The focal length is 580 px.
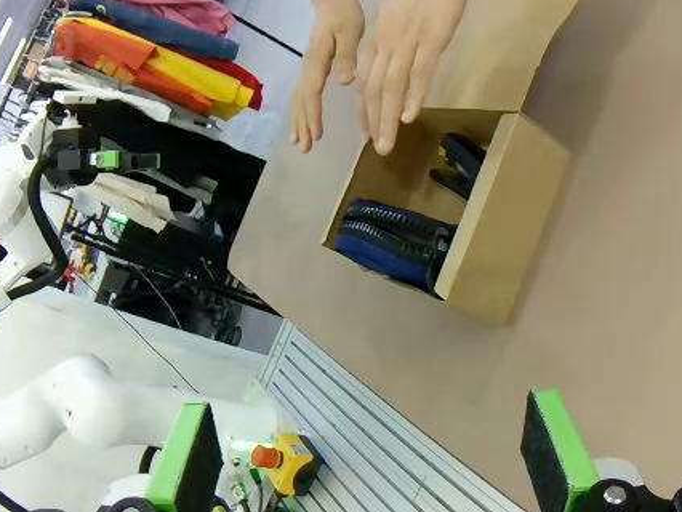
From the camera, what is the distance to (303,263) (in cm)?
88.9

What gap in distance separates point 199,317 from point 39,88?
6.409 ft

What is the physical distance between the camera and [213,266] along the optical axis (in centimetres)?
293.2

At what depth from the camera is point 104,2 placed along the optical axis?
69.12 inches

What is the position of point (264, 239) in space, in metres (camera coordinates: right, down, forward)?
(-0.136, -0.030, 1.029)

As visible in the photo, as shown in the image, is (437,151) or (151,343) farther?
(151,343)

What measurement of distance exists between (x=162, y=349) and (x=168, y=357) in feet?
0.136

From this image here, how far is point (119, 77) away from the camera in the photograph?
187.5 centimetres

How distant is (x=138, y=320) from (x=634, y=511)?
7.326 ft

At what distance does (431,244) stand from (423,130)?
0.235 metres

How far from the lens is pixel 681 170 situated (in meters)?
0.422

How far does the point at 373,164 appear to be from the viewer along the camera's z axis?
2.295 feet

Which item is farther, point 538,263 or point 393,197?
point 393,197

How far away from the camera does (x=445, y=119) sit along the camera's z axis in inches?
24.46

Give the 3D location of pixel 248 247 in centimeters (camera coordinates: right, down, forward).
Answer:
(-17.1, -1.6, 107.0)

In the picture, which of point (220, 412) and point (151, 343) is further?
point (151, 343)

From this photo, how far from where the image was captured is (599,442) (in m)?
0.411

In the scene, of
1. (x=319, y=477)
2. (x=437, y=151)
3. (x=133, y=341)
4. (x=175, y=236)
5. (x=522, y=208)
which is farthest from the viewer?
(x=175, y=236)

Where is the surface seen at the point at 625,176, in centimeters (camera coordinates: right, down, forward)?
(25.2, -7.0, 46.9)

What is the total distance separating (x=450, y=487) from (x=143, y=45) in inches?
67.40

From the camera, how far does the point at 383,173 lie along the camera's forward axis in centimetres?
70.8

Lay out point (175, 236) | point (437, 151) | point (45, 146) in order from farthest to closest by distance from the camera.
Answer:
point (175, 236)
point (45, 146)
point (437, 151)
